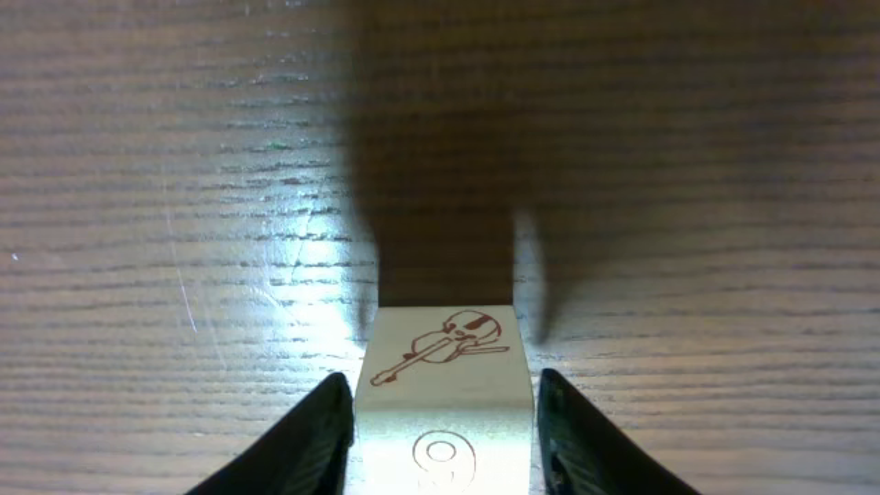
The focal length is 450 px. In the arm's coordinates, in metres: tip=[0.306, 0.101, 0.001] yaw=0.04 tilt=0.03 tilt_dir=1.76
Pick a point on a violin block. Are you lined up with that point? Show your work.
Violin block: at (444, 400)
Going straight down, the gripper lands at: (435, 409)
Error right in the image ≈ 0.002 m
Error up in the image ≈ 0.017 m
Image right, in the arm's axes = (cos(yaw), sin(yaw)) = (cos(0.04), sin(0.04)) = (0.999, 0.040)
Image up, in the arm's axes = (-sin(yaw), cos(yaw)) = (-0.040, 0.999)
Move = error right × image right + error up × image up = 0.002 × (0.999, 0.040) + 0.017 × (-0.040, 0.999) = (0.001, 0.017) m
New position = tip + move = (0.306, 0.101) + (0.001, 0.017) = (0.307, 0.118) m
Distance to move = √(0.001² + 0.017²) = 0.017 m
Lined up (within 0.02 m)? 0.017 < 0.02, so yes
